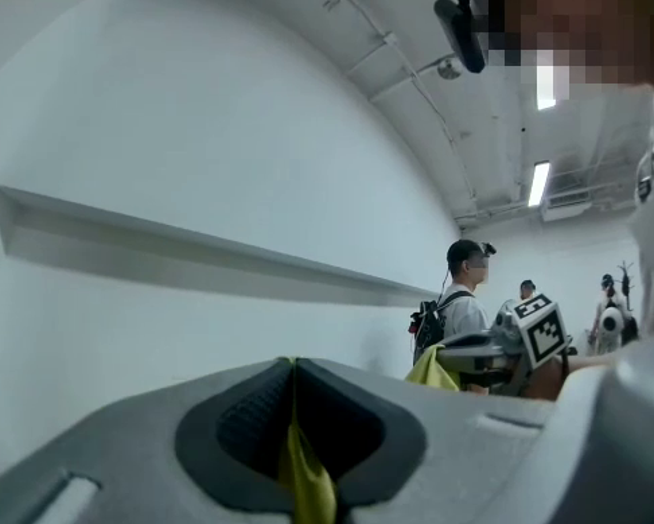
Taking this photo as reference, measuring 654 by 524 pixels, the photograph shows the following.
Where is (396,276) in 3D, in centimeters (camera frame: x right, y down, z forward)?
(44.9, 9.4, 130.7)

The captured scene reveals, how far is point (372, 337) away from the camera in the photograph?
4.225 feet

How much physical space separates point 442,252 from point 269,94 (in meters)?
2.47

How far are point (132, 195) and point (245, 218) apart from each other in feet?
1.04

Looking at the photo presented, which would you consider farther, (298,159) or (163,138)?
(298,159)

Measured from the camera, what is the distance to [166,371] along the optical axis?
0.47 meters

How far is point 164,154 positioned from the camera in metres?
0.41

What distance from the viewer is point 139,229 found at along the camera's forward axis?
44.0 centimetres

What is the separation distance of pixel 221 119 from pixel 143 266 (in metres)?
0.55

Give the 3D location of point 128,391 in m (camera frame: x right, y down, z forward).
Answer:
(-0.570, 0.389, 0.366)

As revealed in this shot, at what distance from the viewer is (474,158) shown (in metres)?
2.45

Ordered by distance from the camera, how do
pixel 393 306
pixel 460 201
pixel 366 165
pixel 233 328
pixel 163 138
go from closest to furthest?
pixel 163 138 → pixel 233 328 → pixel 366 165 → pixel 393 306 → pixel 460 201

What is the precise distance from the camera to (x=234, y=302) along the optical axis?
0.67 m

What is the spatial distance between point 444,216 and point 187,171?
133.01 inches

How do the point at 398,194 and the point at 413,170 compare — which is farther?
the point at 413,170

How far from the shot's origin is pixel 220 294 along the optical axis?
637 mm

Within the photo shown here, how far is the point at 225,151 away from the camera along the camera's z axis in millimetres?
548

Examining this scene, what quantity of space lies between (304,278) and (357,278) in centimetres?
35.7

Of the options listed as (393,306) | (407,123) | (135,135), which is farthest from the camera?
(407,123)

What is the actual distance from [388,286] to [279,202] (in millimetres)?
1088

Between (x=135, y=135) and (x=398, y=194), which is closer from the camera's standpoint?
(x=135, y=135)

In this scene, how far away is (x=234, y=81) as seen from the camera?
0.60m

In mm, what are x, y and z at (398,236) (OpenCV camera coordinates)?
(517, -183, 1443)
